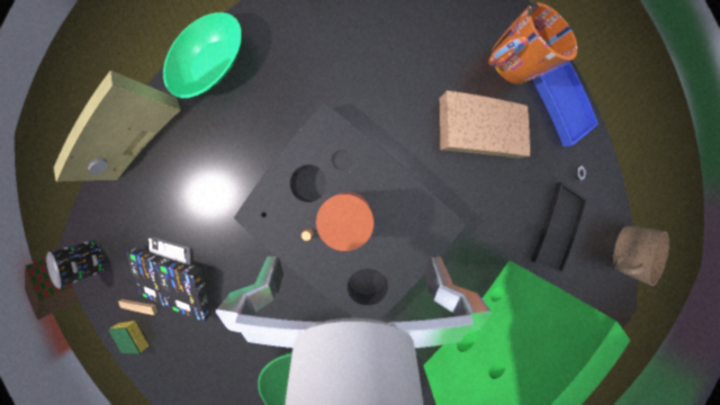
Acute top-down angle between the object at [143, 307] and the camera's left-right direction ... 7 deg
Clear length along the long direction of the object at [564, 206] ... 11 centimeters
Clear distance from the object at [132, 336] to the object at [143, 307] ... 3 centimeters
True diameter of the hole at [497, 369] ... 2 centimeters
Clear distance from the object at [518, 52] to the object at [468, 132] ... 4 centimeters
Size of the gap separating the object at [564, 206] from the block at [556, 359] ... 2 centimeters
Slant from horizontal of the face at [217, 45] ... 3 deg
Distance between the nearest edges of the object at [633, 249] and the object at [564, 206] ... 13 centimeters
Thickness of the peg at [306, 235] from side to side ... 1 centimeter
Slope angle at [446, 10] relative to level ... 0 deg
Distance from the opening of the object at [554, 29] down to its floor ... 10 centimeters
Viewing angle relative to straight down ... 5 deg
